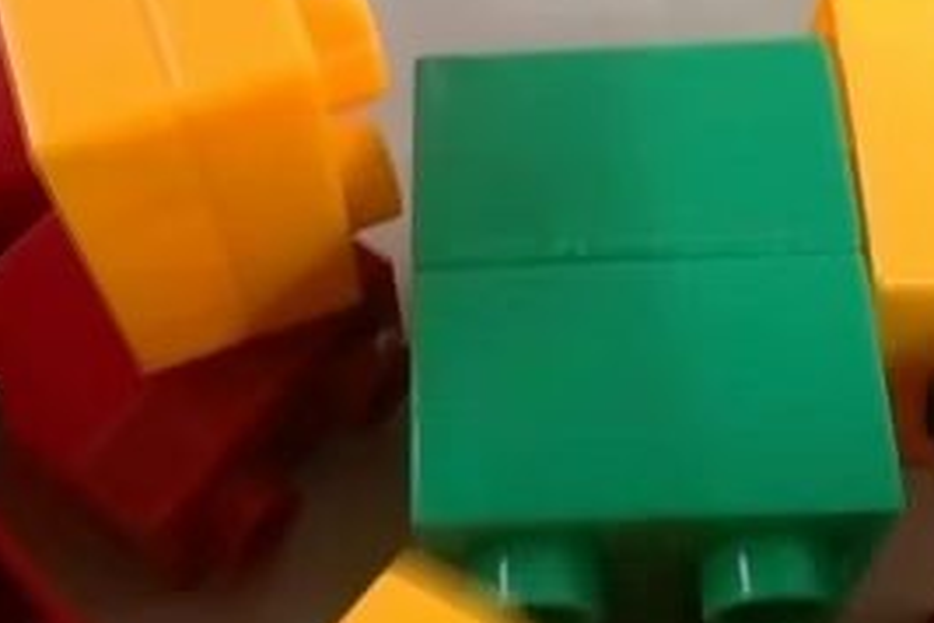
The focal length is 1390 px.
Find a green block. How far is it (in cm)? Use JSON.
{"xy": [652, 313], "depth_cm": 9.5}
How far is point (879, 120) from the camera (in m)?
0.103
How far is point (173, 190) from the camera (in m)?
0.095
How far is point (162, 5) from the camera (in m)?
0.094
